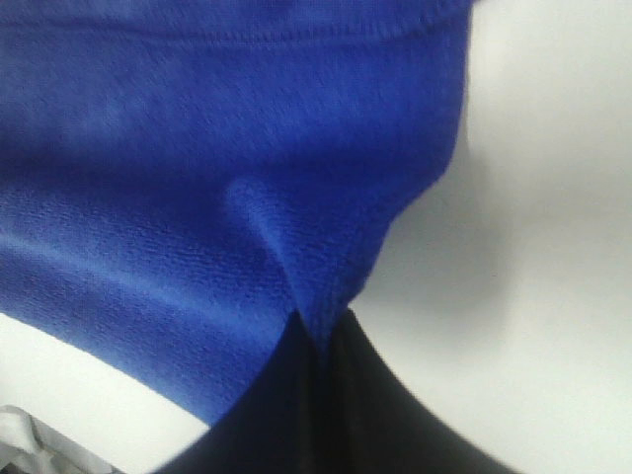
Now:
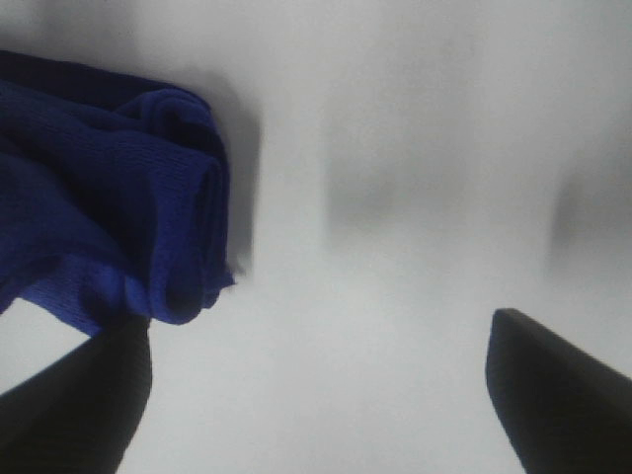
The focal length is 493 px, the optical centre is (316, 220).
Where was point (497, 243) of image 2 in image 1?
out of view
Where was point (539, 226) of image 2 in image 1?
out of view
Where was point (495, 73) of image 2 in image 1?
out of view
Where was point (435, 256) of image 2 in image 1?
out of view
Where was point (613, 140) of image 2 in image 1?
out of view
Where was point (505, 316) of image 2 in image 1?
on the gripper
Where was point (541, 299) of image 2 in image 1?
out of view
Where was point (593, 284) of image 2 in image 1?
out of view
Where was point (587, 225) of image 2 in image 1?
out of view
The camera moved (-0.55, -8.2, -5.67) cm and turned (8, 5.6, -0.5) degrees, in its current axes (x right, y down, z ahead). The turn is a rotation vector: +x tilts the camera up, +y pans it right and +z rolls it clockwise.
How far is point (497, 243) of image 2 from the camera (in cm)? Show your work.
Match in image 1: out of view, so can't triangulate
Estimated depth ≈ 16.2 cm
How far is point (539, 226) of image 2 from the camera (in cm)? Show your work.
Match in image 1: out of view, so can't triangulate
Estimated depth ≈ 15.6 cm
